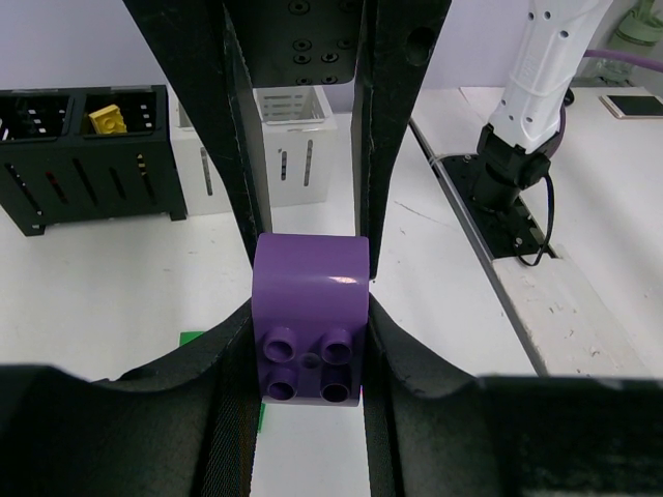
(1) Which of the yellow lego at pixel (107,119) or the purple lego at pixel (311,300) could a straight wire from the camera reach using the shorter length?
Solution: The purple lego.
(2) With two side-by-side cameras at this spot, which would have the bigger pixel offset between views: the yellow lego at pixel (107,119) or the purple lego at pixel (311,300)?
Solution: The purple lego.
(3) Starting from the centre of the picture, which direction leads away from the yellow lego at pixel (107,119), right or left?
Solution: Right.
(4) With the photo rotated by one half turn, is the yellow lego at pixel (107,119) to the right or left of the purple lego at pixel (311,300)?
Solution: Right.
